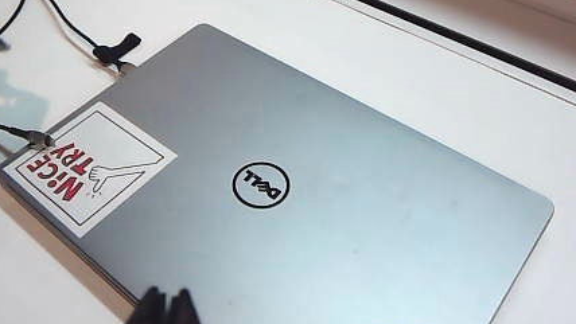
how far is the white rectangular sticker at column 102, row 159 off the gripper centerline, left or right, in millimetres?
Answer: left 90 mm
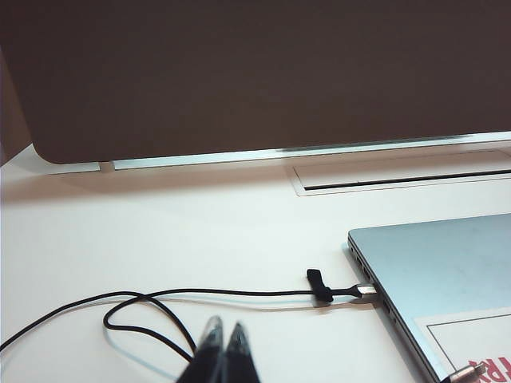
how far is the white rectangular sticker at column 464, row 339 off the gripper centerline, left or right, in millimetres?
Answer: right 153 mm
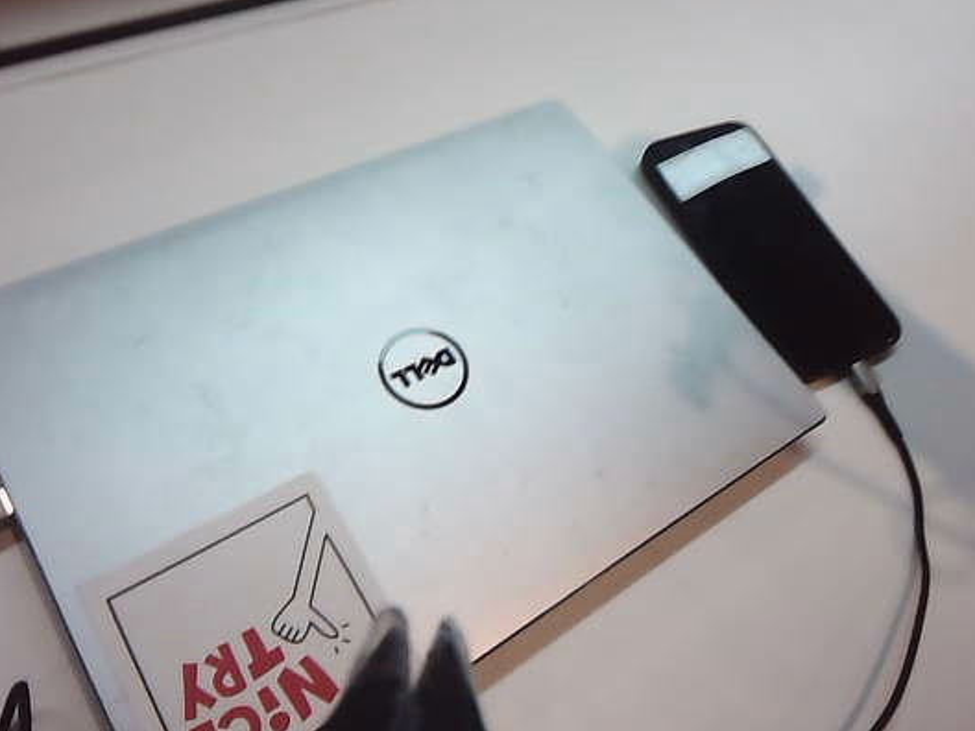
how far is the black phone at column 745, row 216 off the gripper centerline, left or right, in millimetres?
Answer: right 142 mm
